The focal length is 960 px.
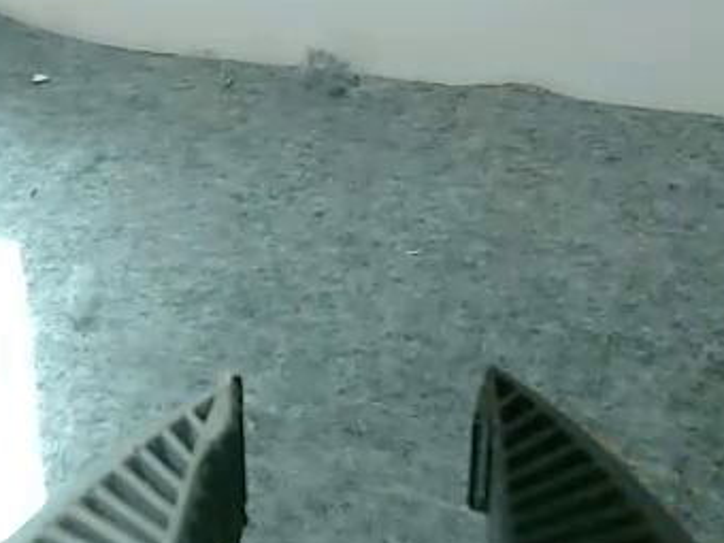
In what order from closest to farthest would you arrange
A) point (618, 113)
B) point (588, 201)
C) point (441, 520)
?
point (441, 520)
point (588, 201)
point (618, 113)

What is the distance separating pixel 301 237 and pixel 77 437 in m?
0.123

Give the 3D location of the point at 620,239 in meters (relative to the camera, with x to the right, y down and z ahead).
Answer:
(0.101, -0.013, 0.375)

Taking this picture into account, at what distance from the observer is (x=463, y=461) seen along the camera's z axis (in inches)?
11.33

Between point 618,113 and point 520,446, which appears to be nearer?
point 520,446

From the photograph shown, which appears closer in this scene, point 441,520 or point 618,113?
point 441,520

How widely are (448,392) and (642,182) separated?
0.502 feet

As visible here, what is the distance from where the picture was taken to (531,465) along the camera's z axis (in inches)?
4.36

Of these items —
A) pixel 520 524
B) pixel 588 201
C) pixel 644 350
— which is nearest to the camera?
pixel 520 524

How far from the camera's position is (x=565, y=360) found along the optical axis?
32.0 cm

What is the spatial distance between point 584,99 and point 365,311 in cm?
19.7

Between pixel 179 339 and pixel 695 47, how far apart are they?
27.5cm

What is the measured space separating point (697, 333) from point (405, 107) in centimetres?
19.5

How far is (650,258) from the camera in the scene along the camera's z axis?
364 millimetres

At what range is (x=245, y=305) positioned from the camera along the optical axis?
350 mm

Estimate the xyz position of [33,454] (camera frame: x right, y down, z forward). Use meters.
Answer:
(-0.101, 0.056, 0.296)

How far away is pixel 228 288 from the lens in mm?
358

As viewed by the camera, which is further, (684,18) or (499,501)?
(684,18)

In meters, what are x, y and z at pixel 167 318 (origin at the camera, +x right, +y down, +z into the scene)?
(-0.070, 0.017, 0.346)

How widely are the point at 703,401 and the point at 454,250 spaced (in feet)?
0.357

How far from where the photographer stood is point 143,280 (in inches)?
14.37

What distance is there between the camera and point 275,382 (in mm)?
318

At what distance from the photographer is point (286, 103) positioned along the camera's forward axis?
0.477 m
